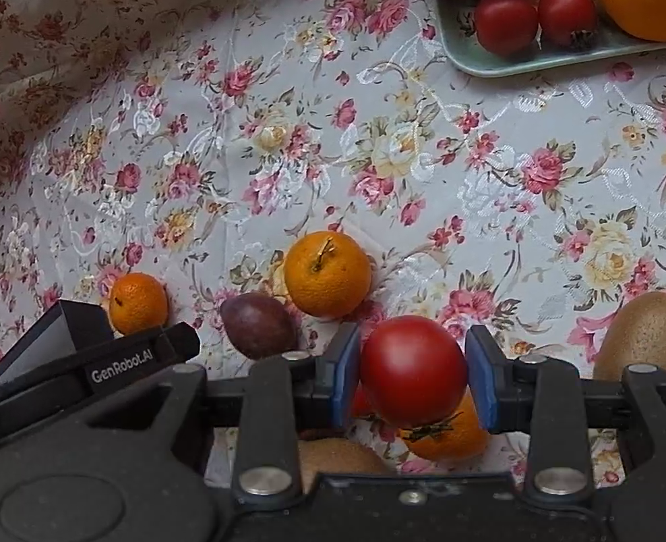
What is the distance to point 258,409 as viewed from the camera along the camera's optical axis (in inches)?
3.10

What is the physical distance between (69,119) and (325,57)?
0.842ft

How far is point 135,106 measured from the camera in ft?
1.161

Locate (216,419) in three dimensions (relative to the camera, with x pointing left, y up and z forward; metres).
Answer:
(0.024, -0.029, 0.095)

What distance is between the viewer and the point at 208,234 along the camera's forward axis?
0.306 metres

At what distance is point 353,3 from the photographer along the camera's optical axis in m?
0.282

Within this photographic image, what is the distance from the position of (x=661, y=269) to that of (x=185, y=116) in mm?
307

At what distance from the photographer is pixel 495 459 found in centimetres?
22.3

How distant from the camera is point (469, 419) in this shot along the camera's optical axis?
0.204 m

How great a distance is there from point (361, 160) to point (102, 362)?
0.559 ft

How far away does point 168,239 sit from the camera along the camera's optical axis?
31.9 cm

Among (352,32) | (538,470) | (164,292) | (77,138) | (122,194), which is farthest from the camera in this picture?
(77,138)

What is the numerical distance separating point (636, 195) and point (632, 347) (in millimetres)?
82

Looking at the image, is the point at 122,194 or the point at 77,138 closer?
the point at 122,194

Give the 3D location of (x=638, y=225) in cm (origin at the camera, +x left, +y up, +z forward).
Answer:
(-14.4, 1.9, 20.7)

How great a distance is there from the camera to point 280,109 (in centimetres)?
29.4

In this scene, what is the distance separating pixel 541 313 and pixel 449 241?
0.058 metres

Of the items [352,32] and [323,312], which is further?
[352,32]

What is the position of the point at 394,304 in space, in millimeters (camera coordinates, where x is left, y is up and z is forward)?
(-30, -17, 252)

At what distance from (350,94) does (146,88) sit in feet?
0.577

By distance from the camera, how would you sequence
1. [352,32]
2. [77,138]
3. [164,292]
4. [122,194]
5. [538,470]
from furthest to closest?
[77,138], [122,194], [164,292], [352,32], [538,470]

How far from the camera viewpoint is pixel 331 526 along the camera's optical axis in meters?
0.054

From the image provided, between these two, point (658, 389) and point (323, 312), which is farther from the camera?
point (323, 312)
